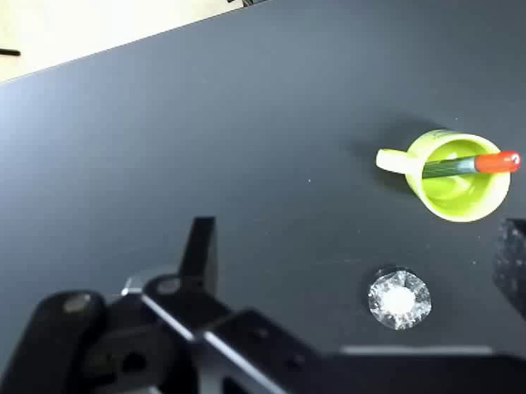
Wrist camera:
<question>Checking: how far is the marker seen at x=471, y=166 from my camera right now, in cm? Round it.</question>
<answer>51</answer>
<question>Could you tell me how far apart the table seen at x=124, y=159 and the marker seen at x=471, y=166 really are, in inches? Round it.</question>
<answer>16</answer>
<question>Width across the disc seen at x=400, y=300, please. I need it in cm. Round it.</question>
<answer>7</answer>
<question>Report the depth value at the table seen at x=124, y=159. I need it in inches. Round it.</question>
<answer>25</answer>
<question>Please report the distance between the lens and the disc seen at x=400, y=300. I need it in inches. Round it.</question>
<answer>24</answer>
